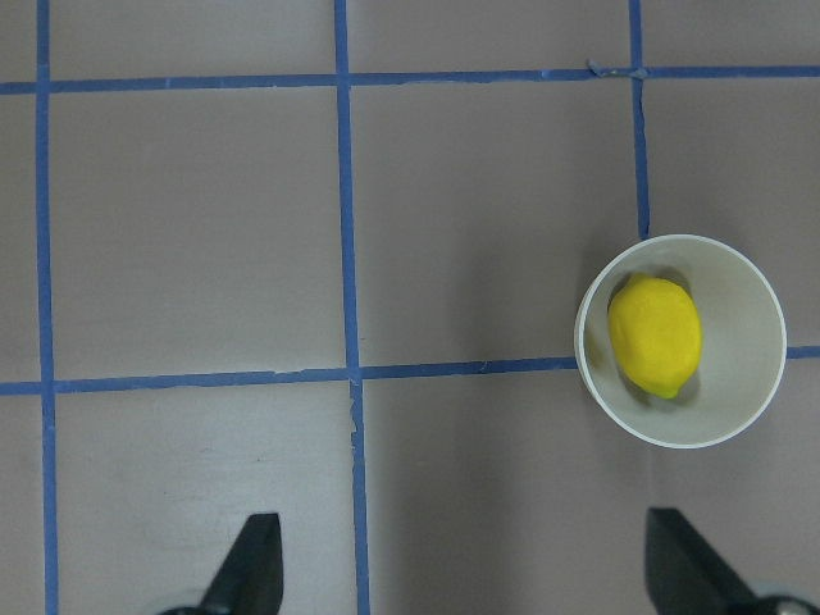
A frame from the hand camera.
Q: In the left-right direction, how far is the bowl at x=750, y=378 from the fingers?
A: It comes to 9.3 inches right.
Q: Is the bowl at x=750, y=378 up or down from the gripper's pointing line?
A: Move down.
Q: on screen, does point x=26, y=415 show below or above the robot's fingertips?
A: In the photo, point x=26, y=415 is above the robot's fingertips.
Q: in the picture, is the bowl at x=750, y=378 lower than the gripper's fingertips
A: No.
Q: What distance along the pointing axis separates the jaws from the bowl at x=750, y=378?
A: 11.1 inches more.
